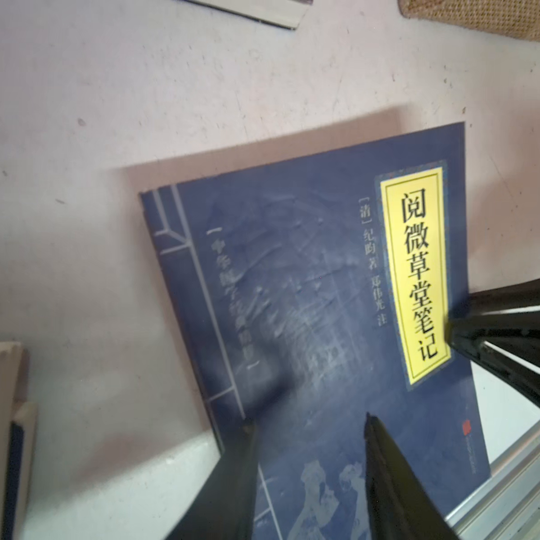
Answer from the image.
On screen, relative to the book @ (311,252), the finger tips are lower.
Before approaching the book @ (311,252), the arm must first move 0.00 m to the right and 0.04 m up.
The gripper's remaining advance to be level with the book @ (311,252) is 0.04 m.
